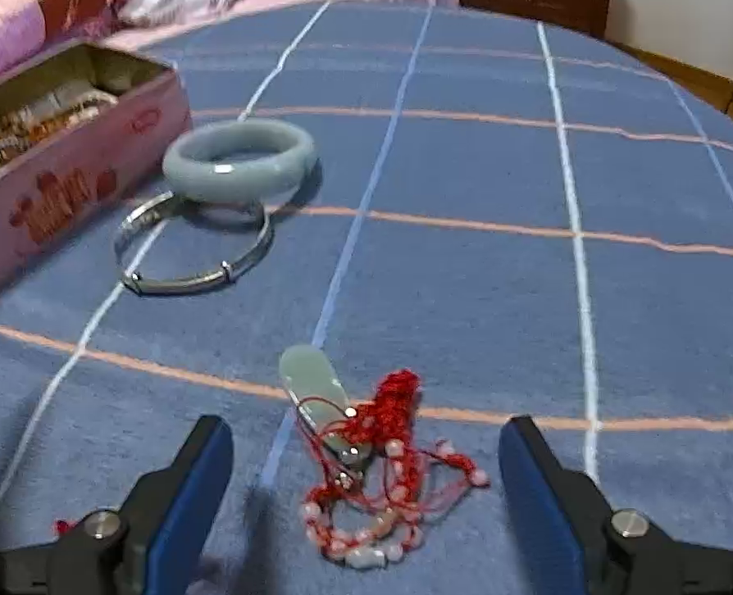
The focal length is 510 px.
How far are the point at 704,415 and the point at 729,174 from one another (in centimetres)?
15.7

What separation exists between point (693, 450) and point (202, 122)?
292 mm

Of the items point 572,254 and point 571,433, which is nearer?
point 571,433

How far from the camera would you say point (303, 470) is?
0.450ft

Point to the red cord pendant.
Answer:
(374, 458)

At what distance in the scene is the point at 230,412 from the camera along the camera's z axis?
151 mm

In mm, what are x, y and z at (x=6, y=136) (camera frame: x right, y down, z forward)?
(-228, -103, 248)

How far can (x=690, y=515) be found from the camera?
0.364 ft

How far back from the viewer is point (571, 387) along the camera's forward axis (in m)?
0.149

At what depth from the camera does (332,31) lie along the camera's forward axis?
34.6 cm

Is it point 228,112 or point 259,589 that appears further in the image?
point 228,112

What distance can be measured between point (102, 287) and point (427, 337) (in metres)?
0.135

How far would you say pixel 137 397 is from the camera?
0.511 ft

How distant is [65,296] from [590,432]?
0.208 meters

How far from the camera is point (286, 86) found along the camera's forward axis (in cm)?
29.6

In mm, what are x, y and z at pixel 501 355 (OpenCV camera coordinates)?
(44, 19, 160)

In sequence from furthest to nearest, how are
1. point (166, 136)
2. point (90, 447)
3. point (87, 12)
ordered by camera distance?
point (87, 12)
point (166, 136)
point (90, 447)

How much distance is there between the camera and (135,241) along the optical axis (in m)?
0.210

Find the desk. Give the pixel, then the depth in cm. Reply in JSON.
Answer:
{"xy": [660, 194], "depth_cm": 20.8}
